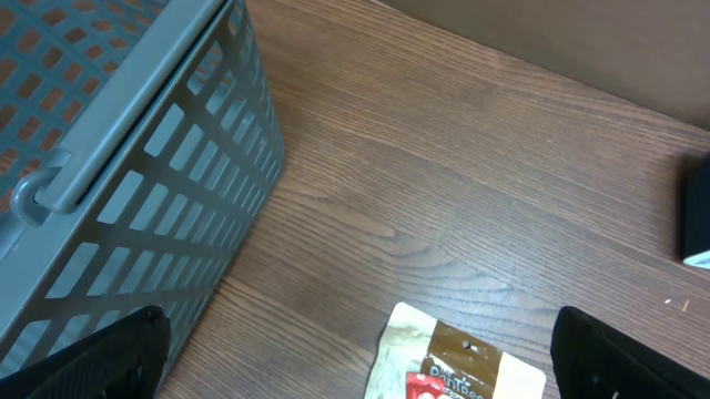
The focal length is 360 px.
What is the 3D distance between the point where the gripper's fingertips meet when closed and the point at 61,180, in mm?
132

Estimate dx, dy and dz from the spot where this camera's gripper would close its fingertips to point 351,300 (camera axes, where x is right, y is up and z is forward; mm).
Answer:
(-4, -71, 278)

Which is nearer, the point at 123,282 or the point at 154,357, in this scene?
the point at 154,357

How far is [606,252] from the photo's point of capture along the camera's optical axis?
0.373 metres

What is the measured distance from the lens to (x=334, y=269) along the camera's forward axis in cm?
38.2

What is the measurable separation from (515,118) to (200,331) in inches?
16.54

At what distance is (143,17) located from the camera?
32.4cm

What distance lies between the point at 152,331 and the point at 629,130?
1.621ft

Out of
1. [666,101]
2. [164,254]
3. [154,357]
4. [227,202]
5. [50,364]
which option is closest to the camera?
[50,364]

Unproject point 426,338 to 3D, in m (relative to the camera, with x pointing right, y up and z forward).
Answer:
(0.069, -0.136, 0.352)

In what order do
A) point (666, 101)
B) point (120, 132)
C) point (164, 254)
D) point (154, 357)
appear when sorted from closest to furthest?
point (154, 357), point (120, 132), point (164, 254), point (666, 101)

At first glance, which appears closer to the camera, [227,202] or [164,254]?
[164,254]

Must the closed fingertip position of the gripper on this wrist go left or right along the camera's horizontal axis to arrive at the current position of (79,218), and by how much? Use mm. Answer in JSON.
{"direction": "left", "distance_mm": 113}

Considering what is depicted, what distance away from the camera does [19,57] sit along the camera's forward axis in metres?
0.304

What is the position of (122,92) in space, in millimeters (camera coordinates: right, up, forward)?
(-101, 46, 154)

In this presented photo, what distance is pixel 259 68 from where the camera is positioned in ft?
0.858

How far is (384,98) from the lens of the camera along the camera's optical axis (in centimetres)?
43.2

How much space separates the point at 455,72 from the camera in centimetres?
43.6

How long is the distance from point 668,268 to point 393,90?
1.143 feet

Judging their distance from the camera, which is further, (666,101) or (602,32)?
(666,101)

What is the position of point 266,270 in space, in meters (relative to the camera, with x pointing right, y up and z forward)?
(-0.095, -0.076, 0.385)

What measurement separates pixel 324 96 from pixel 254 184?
6.13 inches

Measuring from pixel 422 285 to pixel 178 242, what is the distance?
236mm

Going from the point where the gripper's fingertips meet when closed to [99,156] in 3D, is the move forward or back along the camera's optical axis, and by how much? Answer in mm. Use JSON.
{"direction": "forward", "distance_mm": 50}

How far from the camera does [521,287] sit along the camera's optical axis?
0.368 m

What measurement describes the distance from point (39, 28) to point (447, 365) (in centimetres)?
47.1

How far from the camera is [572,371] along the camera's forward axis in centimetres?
8.2
